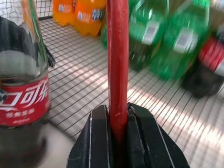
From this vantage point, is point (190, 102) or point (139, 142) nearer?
point (139, 142)

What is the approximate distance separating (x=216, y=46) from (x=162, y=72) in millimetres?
97

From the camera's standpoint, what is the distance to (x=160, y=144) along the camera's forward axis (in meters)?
0.06

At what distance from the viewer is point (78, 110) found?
0.25 m

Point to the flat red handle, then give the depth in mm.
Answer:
(117, 50), 64 mm

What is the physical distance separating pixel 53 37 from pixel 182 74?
0.27 meters

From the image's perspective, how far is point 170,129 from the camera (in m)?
0.27

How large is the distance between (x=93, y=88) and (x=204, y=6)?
0.683 feet

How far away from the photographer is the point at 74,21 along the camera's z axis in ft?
1.34

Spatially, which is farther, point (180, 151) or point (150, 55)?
point (150, 55)

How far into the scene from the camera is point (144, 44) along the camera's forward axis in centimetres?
32.6

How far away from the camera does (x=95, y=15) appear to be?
0.38 m

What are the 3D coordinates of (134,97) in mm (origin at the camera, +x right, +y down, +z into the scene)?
(35, 22, 306)

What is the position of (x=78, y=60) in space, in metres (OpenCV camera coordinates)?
(-0.062, -0.043, 0.349)

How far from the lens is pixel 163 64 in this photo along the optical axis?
0.35 metres

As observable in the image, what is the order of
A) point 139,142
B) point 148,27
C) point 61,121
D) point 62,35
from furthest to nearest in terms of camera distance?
point 62,35, point 148,27, point 61,121, point 139,142

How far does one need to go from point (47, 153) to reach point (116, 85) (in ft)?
0.55

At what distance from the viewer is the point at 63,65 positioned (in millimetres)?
325
